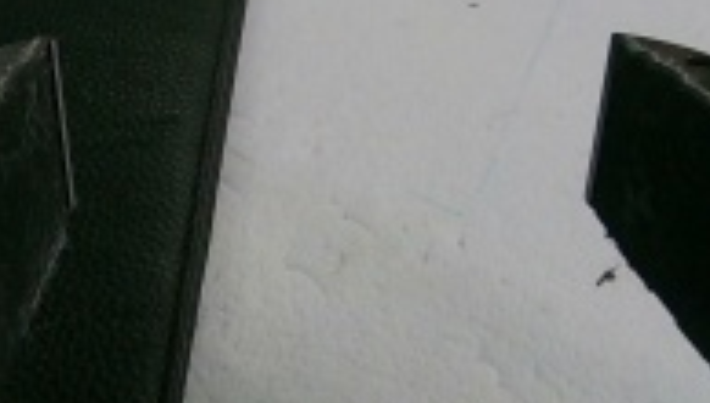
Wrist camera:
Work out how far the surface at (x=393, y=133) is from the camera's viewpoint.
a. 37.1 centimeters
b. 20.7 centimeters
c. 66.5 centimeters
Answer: b. 20.7 centimeters
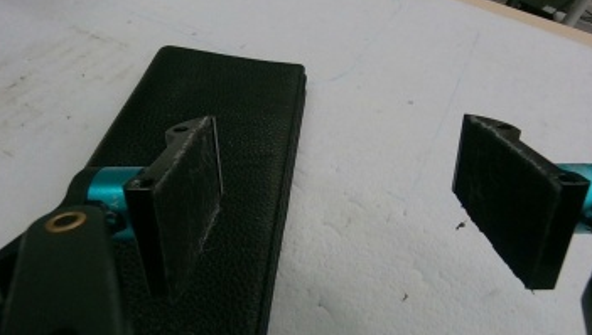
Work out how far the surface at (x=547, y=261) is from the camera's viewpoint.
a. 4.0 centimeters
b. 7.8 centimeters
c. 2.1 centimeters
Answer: b. 7.8 centimeters
